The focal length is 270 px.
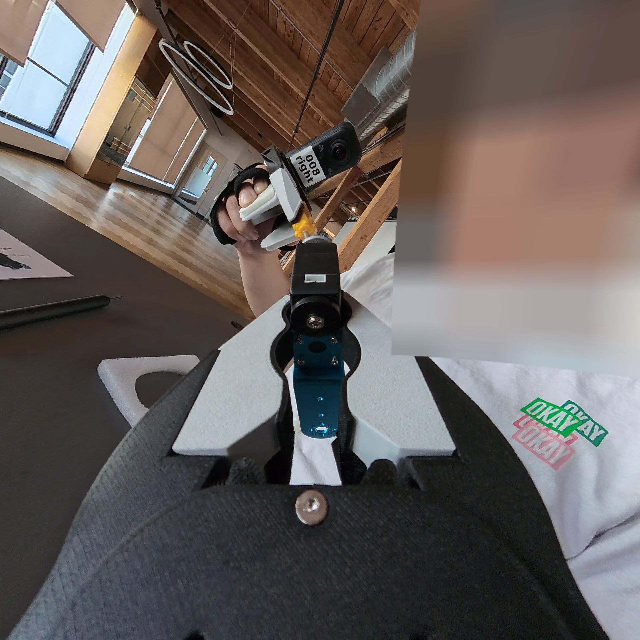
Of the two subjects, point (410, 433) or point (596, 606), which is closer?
point (410, 433)

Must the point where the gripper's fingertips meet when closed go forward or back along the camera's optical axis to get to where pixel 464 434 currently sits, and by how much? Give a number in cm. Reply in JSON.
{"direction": "back", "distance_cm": 8.6}

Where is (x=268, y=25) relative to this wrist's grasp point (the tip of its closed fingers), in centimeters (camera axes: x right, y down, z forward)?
(-69.5, -398.9, 349.8)

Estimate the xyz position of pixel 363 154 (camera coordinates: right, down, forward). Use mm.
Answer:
(649, -2452, 3978)

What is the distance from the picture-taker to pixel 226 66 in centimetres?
490.7

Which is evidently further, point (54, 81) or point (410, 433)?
point (54, 81)

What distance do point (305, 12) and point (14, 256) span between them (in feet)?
12.978

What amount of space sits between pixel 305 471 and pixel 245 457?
220 millimetres

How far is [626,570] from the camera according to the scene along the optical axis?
0.545 ft

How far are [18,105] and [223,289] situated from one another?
12.457 ft

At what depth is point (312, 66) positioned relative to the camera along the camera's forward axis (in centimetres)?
381.3

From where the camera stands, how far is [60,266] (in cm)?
37.6

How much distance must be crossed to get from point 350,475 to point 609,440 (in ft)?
0.664

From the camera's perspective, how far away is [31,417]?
7.85 inches

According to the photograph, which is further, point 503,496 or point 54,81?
point 54,81

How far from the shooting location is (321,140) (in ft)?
0.992

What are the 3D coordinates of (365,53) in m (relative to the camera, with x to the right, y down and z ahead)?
(0.507, -2.965, 2.991)

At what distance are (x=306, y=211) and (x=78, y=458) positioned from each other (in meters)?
0.256

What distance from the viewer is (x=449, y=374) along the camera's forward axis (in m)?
0.261

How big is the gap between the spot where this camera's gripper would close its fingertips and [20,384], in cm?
25.4

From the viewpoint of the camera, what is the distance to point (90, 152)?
4707 mm

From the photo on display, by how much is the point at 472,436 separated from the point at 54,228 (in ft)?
2.130

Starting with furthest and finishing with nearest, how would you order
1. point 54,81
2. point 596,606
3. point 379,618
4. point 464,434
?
point 54,81
point 596,606
point 464,434
point 379,618

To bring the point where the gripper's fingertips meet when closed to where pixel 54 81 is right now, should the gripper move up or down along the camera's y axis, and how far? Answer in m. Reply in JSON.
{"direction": "up", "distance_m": 3.632}

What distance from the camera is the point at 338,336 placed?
11.1 cm

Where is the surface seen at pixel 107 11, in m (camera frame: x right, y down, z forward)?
(-3.113, -4.520, 3.934)

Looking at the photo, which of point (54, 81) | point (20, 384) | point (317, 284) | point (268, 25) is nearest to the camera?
point (317, 284)
